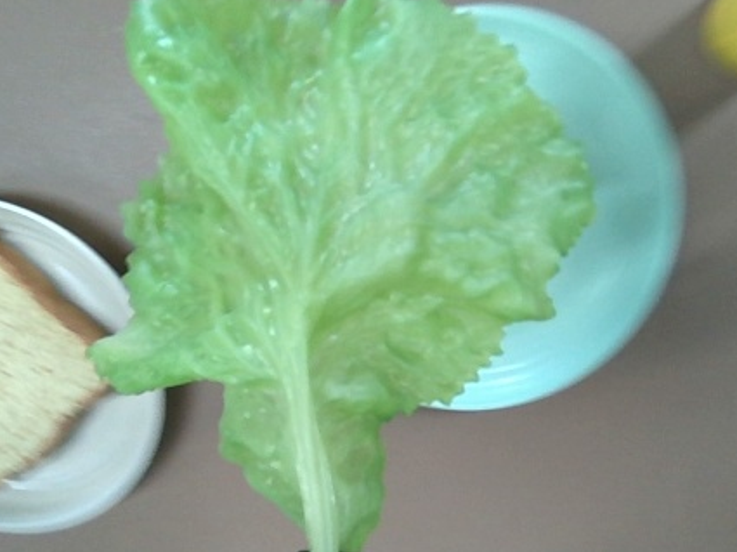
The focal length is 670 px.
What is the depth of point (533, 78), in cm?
32.8
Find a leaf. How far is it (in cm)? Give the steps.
Location: (340, 262)
Edge pixels: (163, 386), (458, 13)
Apparent size = √((458 - 163)² + (386 - 13)²) = 476 px
True size ≈ 11.2 cm
Distance = focal length × true size / apparent size = 670 × 11.2 / 476 = 15.8 cm
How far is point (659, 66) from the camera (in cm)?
33.2
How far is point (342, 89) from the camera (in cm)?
15.0
